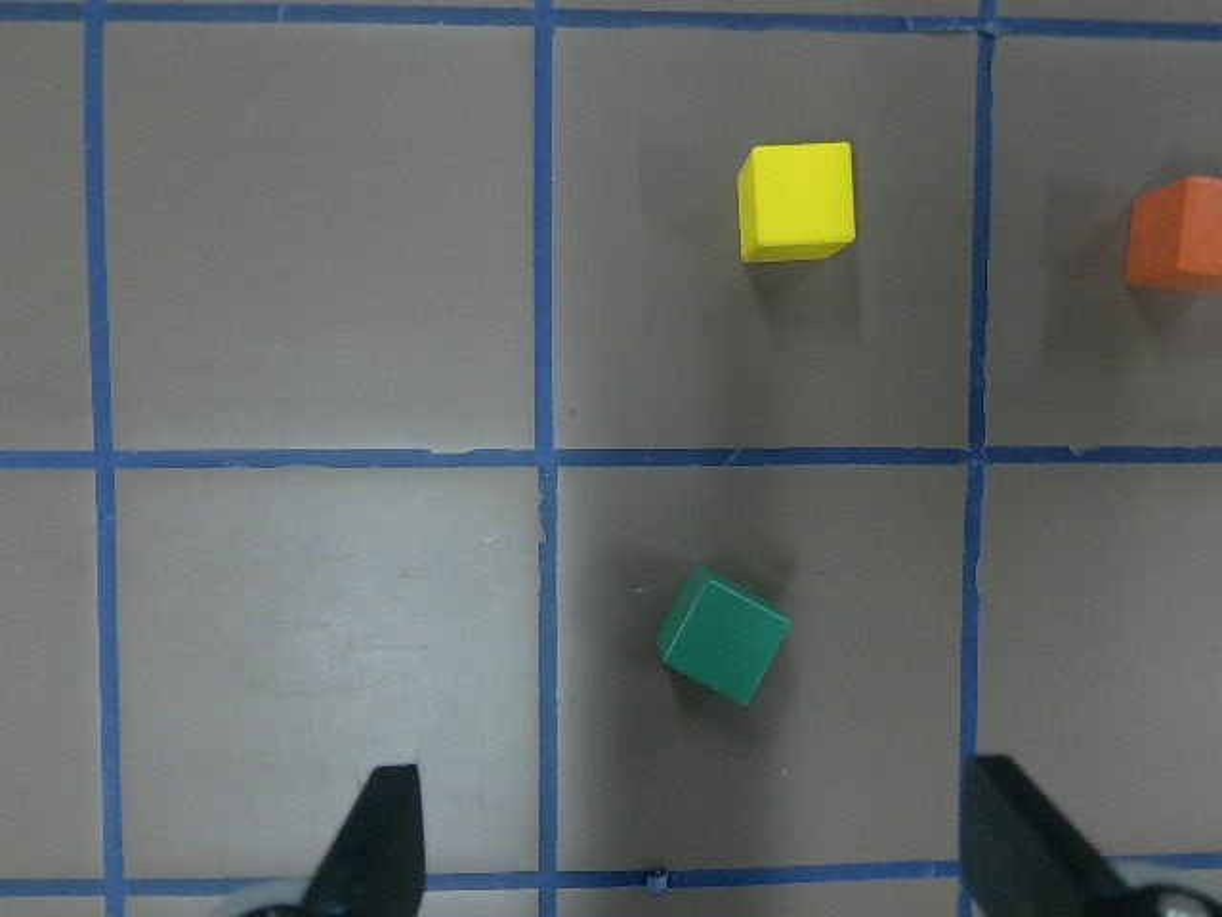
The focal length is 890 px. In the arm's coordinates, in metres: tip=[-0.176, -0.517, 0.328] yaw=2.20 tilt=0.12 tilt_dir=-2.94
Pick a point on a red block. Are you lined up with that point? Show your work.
Red block: pixel (1177, 218)
Going straight down, the gripper lands at: (613, 565)
Offset right in the picture ≈ 0.292 m
Offset up in the picture ≈ 0.178 m
Picture right, in the arm's axes = (cos(yaw), sin(yaw)) = (cos(2.20), sin(2.20)) = (-0.589, 0.808)
Picture up, in the arm's axes = (-sin(yaw), cos(yaw)) = (-0.808, -0.589)
Move = offset right · picture right + offset up · picture up = 0.292 · (-0.589, 0.808) + 0.178 · (-0.808, -0.589) = (-0.316, 0.131) m
Goal = tip + move = (-0.176, -0.517) + (-0.316, 0.131) = (-0.492, -0.386) m
Length of the move = √((-0.316)² + 0.131²) = 0.342 m
Lined up (within 0.02 m)? 0.342 ≥ 0.02, so no
